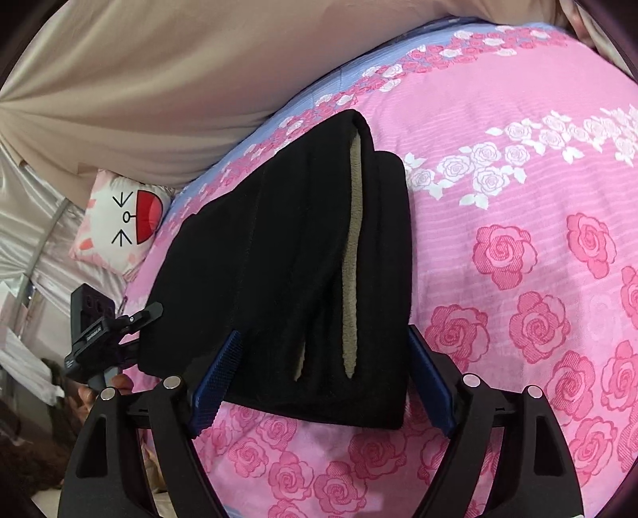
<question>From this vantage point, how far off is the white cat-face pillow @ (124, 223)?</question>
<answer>Roughly 65.2 cm</answer>
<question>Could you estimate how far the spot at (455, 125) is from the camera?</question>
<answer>Roughly 16.7 cm</answer>
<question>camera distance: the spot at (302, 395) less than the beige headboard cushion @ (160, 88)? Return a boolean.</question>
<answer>True</answer>
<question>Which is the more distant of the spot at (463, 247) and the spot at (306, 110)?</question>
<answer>The spot at (306, 110)</answer>
